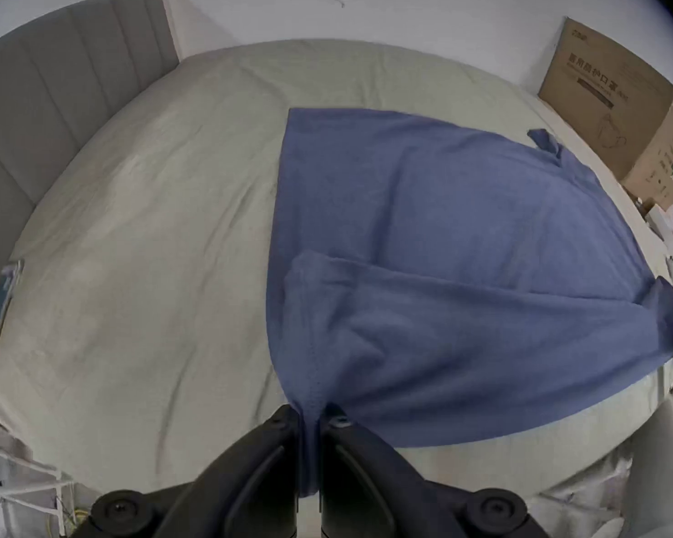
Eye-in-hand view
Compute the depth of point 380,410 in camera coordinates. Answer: 0.130 m.
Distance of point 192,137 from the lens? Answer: 0.283 m.
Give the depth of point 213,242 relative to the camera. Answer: 0.192 m.
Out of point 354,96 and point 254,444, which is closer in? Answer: Point 254,444.
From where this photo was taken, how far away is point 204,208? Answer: 0.211 m.
